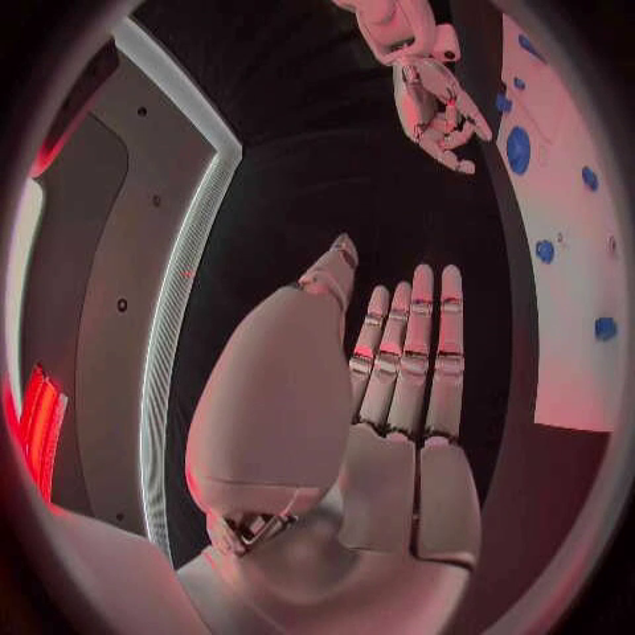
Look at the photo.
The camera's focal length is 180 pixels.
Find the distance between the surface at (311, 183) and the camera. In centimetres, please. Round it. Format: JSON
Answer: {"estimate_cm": 82}
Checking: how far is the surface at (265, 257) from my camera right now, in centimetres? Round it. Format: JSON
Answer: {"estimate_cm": 79}
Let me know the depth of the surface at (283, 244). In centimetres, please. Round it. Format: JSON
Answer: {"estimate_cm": 77}
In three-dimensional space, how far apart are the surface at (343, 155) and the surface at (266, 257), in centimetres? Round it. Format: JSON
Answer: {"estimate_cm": 58}
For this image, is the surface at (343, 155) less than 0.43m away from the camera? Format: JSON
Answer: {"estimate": false}
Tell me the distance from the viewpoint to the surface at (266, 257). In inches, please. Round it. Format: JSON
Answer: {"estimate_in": 31}
